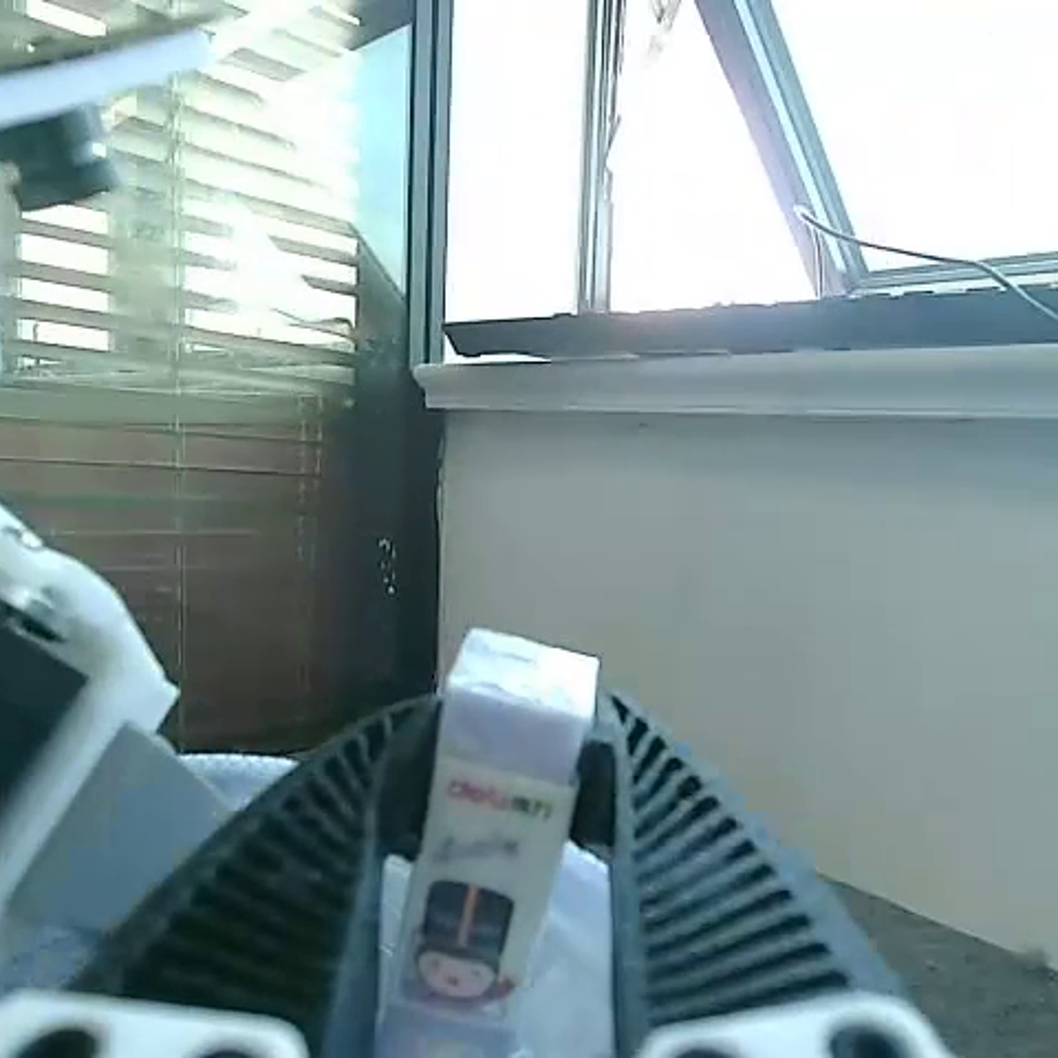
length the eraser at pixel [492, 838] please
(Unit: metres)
around 0.047 metres
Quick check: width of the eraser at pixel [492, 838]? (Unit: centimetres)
Probably around 1.8 centimetres.
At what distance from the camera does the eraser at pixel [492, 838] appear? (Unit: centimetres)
I'd say 12.2 centimetres.
